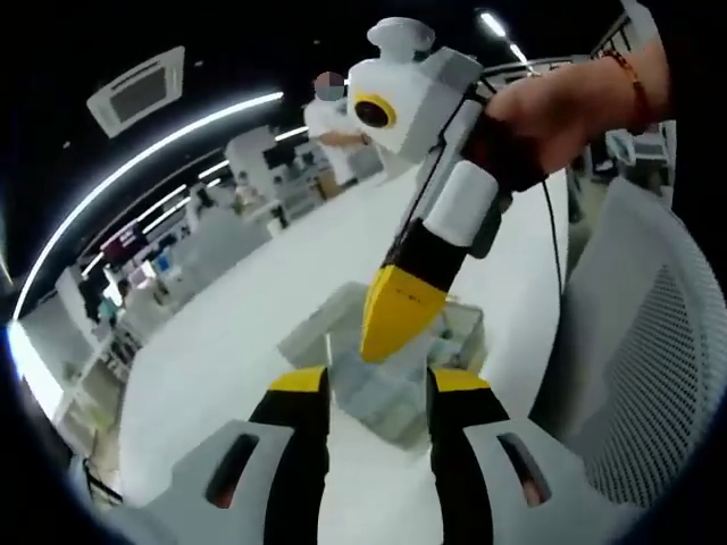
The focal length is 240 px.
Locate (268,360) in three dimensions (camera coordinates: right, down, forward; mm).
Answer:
(-183, 167, 371)

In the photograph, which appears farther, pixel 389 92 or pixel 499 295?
pixel 499 295

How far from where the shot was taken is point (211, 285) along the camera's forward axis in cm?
93.3

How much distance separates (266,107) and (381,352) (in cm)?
503.5

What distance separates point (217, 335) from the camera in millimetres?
513

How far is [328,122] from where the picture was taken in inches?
56.60

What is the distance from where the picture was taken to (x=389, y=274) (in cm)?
10.1

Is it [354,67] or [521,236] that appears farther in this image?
[521,236]

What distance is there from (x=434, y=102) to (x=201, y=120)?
4.13 meters

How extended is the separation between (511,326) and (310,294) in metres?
0.40

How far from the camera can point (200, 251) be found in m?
1.00

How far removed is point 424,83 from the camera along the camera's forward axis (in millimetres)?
94

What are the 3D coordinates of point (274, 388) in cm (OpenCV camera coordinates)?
(-4.0, 4.9, 8.2)

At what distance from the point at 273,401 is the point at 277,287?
577 millimetres

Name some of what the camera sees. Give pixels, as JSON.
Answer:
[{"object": "box", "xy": [382, 380]}]

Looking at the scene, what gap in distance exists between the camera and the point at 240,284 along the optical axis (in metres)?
0.76

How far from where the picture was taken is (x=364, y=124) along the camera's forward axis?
0.451 ft
